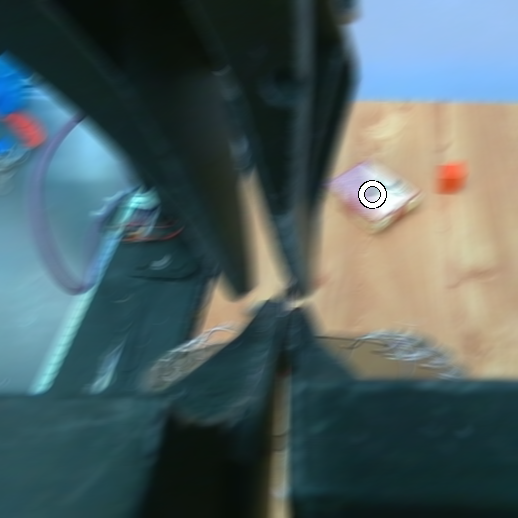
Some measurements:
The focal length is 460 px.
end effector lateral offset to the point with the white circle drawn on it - 8 cm right
